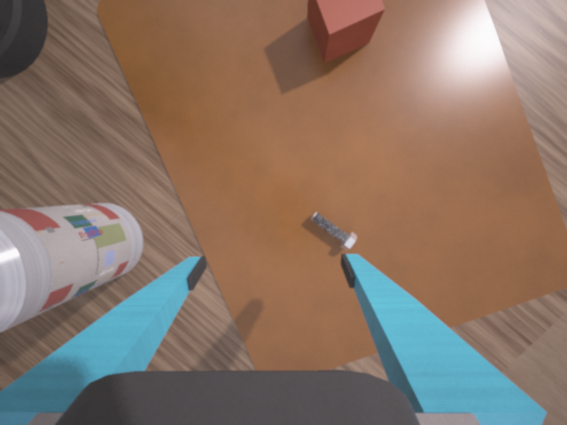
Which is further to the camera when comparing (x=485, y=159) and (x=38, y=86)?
(x=38, y=86)

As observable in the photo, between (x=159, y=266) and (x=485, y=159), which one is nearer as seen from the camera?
(x=485, y=159)

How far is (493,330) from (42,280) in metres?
0.301

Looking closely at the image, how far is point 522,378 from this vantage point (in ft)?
3.716

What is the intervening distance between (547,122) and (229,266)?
0.854 ft

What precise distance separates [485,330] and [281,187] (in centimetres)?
19.6

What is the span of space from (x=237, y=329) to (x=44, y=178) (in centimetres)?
20.6

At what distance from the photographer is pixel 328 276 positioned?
0.201m

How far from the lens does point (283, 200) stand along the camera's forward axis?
198 millimetres

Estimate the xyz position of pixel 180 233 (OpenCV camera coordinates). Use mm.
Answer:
(-85, 17, 208)

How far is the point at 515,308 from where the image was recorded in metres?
0.195

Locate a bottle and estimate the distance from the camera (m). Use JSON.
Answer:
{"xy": [61, 255], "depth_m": 0.140}

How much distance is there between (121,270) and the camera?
0.642ft

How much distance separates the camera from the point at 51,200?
214mm

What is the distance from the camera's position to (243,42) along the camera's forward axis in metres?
0.190

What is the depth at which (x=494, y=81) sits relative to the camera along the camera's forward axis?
180mm

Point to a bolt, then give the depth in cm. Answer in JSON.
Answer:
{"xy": [335, 231], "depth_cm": 18.8}

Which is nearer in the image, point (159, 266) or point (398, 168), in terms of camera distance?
point (398, 168)

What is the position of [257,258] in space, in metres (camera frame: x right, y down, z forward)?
(-0.021, 0.038, 0.204)

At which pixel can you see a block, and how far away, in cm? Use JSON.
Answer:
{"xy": [343, 24], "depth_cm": 15.2}
